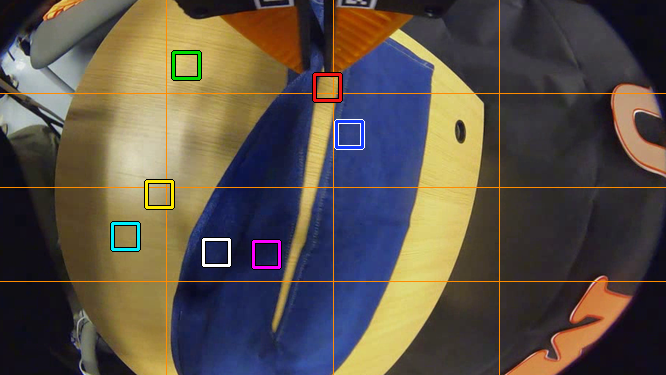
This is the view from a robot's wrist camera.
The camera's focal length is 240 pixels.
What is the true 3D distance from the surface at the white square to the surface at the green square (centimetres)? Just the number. 13.4
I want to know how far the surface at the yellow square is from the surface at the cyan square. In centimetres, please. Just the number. 4.3
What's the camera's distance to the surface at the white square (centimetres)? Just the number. 12.3
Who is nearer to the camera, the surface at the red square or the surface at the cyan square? surface at the cyan square
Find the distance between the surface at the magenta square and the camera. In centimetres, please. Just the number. 14.7
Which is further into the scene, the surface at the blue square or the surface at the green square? surface at the blue square
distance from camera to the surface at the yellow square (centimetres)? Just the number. 11.4
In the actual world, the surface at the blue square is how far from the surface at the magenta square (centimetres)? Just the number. 11.6
